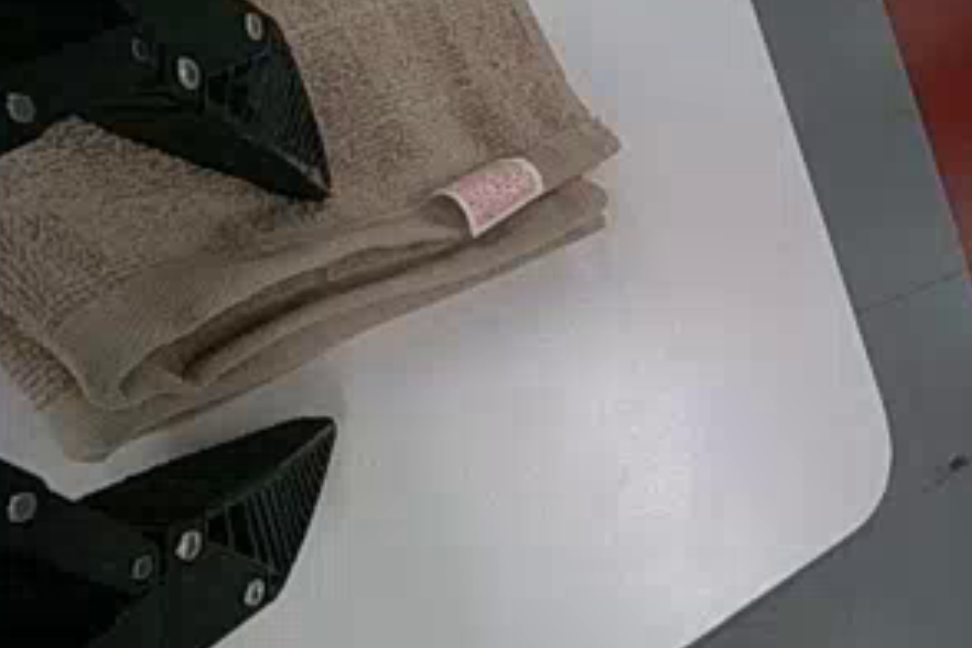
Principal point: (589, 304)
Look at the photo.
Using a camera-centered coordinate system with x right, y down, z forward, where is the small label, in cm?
(-2.6, -3.5, 21.7)
